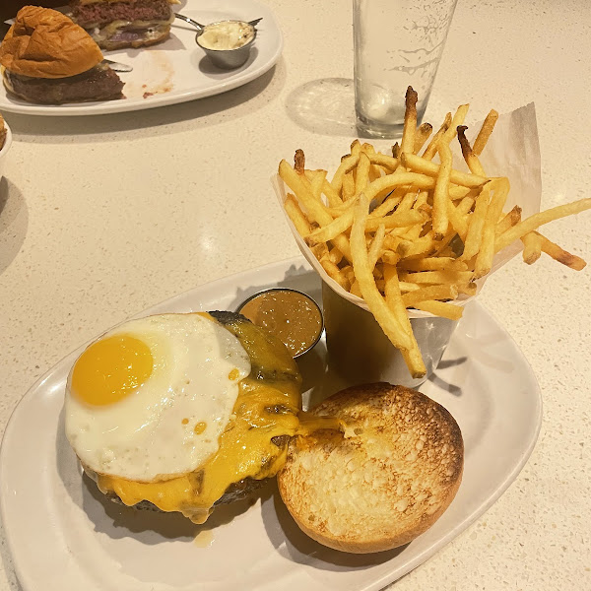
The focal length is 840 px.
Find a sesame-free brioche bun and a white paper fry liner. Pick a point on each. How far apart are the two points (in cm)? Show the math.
Sesame-free brioche bun: pixel (374, 470), depth ≈ 45.7 cm
White paper fry liner: pixel (495, 162), depth ≈ 50.6 cm
Offset across the image ≈ 19.3 cm
Depth offset = 50.6 - 45.7 = 4.9 cm
Total distance = √(offset across the image² + depth offset²) = √(19.3² + 4.9²) = 19.9 cm
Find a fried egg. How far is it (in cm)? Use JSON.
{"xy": [154, 396], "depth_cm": 45.0}
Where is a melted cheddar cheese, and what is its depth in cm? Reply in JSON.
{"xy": [238, 437], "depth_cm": 44.5}
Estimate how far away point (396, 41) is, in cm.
63.6
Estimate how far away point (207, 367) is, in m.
0.466
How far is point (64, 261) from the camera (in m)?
0.620
